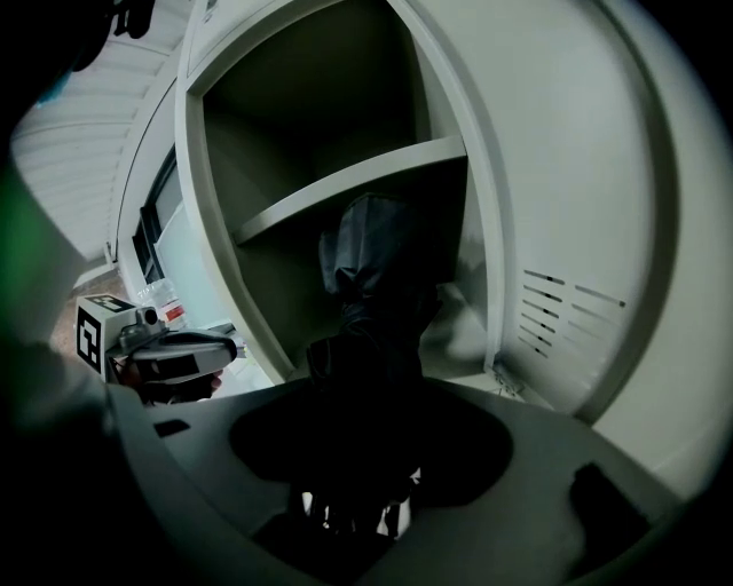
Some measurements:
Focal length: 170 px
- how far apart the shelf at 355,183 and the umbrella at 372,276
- 10.8 cm.
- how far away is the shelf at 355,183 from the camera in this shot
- 14.6 cm.
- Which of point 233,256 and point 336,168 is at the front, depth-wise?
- Point 233,256.
